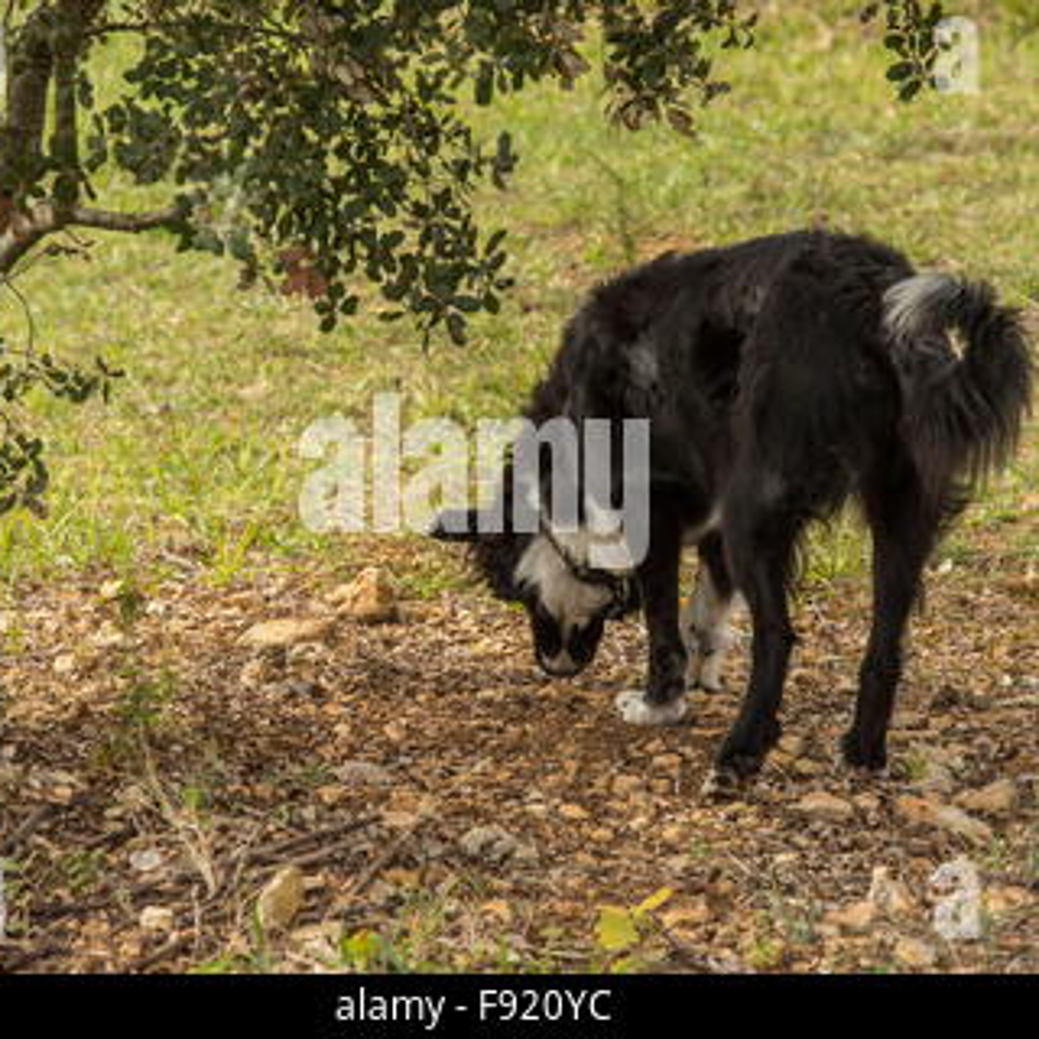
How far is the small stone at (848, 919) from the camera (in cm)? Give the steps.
Edges: (826, 924), (874, 905)
Physical span ≈ 10.8 cm
Span in pixels = √((874 - 826)² + (924 - 905)²) = 52 px
Focal length ≈ 3970 px
Depth = focal length × physical span / span in pixels = 3970 × 10.8 / 52 = 824.5 cm
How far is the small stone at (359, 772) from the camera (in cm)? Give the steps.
Edges: (332, 773), (392, 776)
Physical span ≈ 15.5 cm
Span in pixels = √((392 - 332)² + (776 - 773)²) = 60 px
Depth = focal length × physical span / span in pixels = 3970 × 15.5 / 60 = 1025.6 cm
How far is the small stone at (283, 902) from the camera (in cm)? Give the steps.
Edges: (299, 868), (263, 928)
Physical span ≈ 14.7 cm
Span in pixels = √((299 - 263)² + (928 - 868)²) = 70 px
Depth = focal length × physical span / span in pixels = 3970 × 14.7 / 70 = 833.7 cm
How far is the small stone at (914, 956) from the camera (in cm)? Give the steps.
Edges: (891, 954), (937, 954)
Physical span ≈ 9.0 cm
Span in pixels = 937 - 891 = 46 px
Depth = focal length × physical span / span in pixels = 3970 × 9.0 / 46 = 776.7 cm
